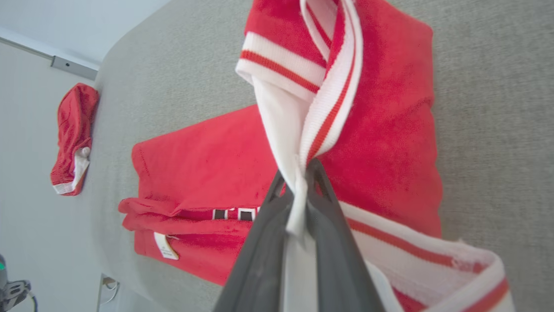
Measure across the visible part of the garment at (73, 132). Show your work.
True size ≈ 20.5 cm
Edge pixels: (64, 195), (81, 83)
Size in the image = √((81 - 64)² + (195 - 83)²) = 113 px
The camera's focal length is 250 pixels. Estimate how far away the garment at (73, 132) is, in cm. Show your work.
Distance = focal length × true size / size in the image = 250 × 20.5 / 113 = 45.4 cm
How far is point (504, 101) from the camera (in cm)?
12.3
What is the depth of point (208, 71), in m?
0.258
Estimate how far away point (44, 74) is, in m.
0.792
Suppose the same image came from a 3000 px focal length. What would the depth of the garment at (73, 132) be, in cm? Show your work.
Distance = focal length × true size / size in the image = 3000 × 20.5 / 113 = 544.2 cm
